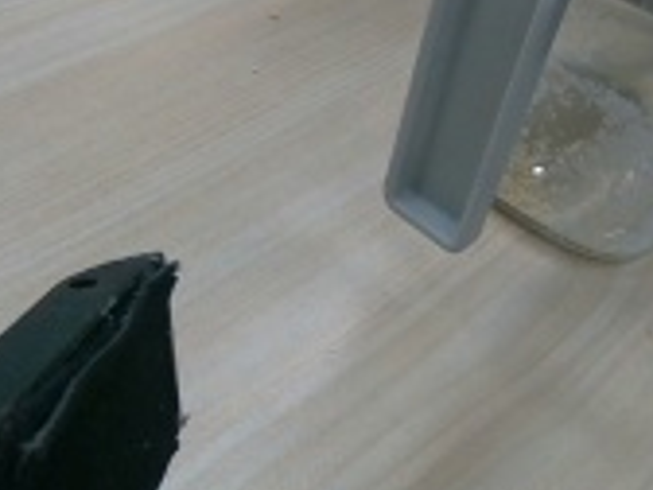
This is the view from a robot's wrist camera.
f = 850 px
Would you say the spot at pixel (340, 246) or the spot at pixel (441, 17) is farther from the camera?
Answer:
spot at pixel (340, 246)
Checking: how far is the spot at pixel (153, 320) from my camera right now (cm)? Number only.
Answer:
9
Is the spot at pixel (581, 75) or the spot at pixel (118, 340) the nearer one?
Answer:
spot at pixel (118, 340)
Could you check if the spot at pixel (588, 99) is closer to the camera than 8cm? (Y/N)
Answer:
N
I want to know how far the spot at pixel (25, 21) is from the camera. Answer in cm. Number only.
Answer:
24
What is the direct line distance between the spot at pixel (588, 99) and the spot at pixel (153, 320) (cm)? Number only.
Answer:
11
